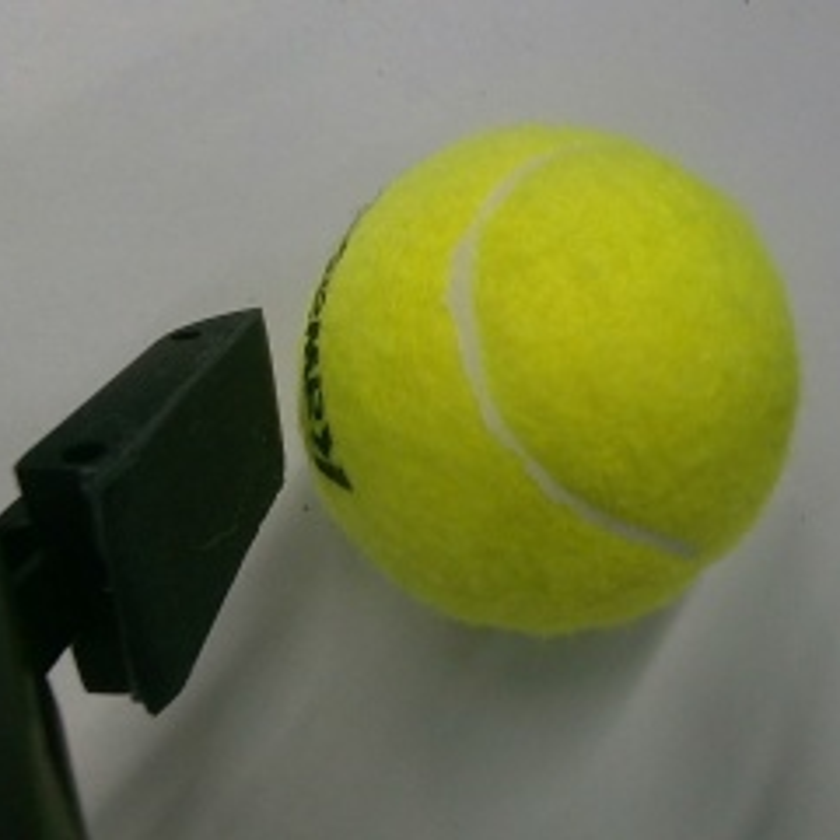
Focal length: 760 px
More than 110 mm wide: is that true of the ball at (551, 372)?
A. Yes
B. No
B
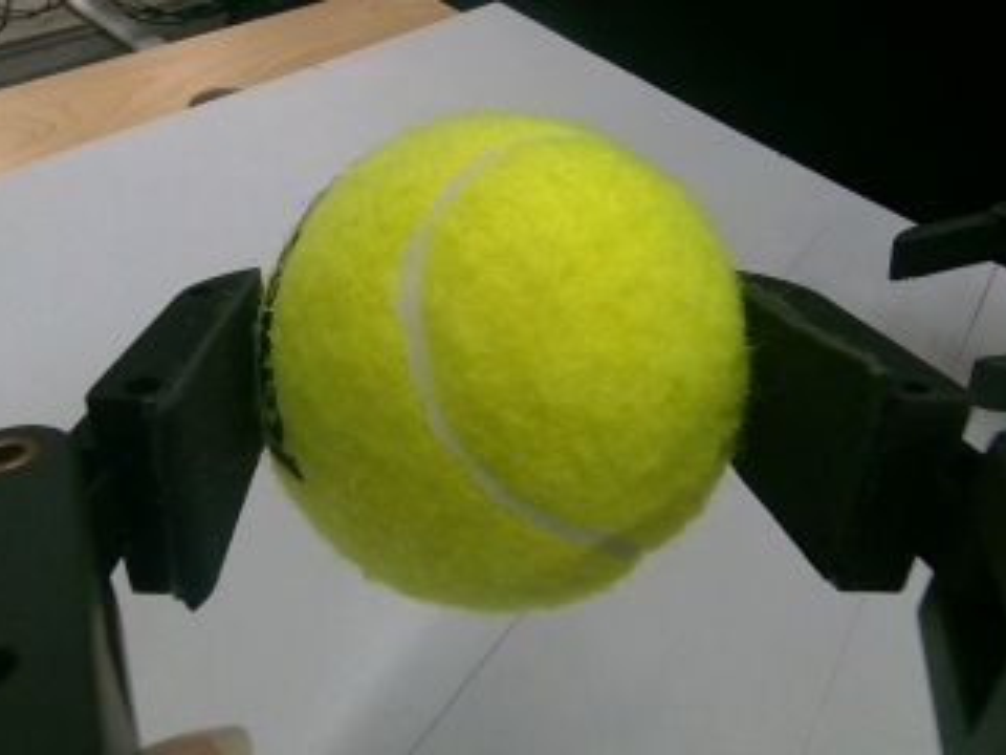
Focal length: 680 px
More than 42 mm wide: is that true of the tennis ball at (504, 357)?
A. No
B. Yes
B
